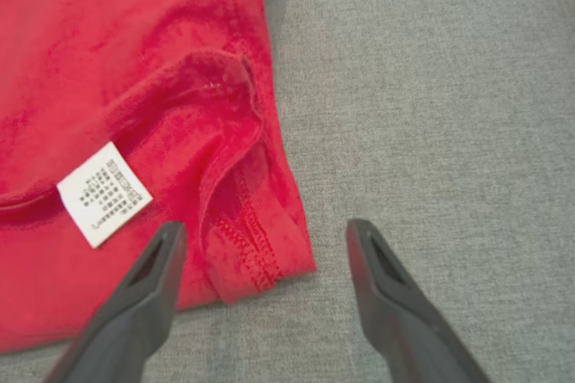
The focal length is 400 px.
<question>Based on the photo, is the white care label too wide to grip with fingers that open to 0.01 m?</question>
<answer>yes</answer>
<question>Should the white care label be slid right or left to be centred horizontally, assuming the camera doesn't move?</question>
<answer>right</answer>
